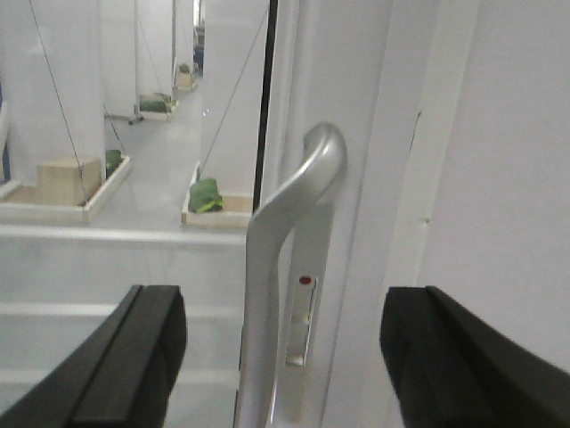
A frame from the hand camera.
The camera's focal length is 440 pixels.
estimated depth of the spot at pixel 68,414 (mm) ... 68
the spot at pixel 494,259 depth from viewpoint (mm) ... 368
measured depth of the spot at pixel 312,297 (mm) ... 377
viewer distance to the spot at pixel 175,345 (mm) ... 103
